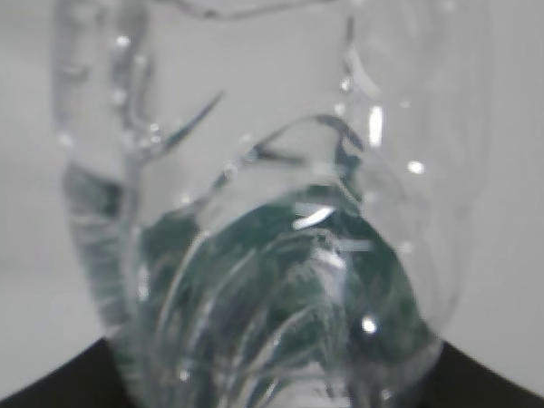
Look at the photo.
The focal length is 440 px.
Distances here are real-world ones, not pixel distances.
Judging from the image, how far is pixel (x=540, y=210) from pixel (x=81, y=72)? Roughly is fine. About 36 cm.
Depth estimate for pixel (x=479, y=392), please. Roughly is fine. About 7 cm.
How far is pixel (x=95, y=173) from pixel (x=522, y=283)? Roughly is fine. About 34 cm.
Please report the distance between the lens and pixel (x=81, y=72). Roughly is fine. About 31 cm.
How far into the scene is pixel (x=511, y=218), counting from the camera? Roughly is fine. About 36 cm.
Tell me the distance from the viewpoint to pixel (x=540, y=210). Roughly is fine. About 35 cm.
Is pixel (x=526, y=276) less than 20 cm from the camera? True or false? False.
